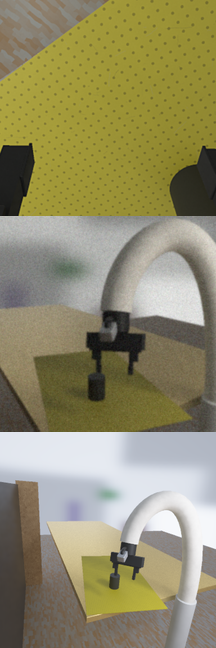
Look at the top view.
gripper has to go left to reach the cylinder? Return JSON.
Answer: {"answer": false}
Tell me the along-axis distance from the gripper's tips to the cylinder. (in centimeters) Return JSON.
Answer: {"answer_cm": 6.4}
